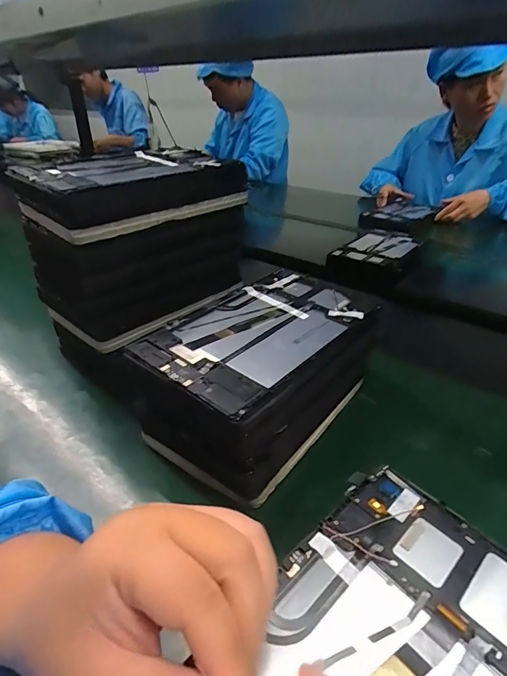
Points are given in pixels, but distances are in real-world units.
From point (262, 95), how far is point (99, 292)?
174.6 cm

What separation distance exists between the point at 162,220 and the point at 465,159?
50.86 inches

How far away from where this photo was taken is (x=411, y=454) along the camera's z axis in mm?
415

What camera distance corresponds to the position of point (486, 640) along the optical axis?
186 millimetres

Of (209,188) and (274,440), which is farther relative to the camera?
(209,188)

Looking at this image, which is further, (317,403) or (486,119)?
(486,119)

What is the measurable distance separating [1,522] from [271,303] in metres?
0.316

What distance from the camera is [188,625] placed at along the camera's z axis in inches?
5.22

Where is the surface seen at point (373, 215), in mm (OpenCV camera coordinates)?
(358, -367, 1183)

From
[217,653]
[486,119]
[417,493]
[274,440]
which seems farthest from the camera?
[486,119]

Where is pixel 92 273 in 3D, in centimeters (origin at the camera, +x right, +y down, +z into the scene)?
(-17.7, -7.1, 43.6)

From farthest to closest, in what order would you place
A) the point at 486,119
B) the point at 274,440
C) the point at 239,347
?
the point at 486,119 > the point at 239,347 > the point at 274,440

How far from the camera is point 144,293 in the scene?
49.4cm

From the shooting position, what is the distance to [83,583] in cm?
14.3

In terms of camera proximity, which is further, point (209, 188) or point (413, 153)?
point (413, 153)

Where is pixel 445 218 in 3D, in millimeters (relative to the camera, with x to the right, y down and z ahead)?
(577, -361, 1191)

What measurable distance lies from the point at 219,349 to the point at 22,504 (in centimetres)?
19.6

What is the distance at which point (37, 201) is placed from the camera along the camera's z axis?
0.446m

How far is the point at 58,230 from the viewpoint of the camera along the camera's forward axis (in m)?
0.422

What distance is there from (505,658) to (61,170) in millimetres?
549

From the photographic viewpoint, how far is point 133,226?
1.448 feet

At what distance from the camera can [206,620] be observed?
0.436 feet

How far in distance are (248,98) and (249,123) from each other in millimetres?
102
